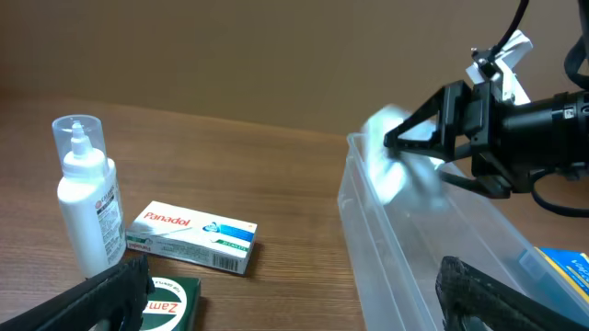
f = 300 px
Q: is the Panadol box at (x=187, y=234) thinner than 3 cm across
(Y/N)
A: N.
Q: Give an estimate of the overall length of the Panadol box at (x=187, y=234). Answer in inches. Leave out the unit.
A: 4.7
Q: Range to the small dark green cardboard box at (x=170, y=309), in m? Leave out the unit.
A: 0.223
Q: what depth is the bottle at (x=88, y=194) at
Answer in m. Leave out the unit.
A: 0.221
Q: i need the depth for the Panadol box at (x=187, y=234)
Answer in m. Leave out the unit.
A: 0.288
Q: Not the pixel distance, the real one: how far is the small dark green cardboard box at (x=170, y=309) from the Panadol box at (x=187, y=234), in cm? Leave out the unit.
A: 7.8
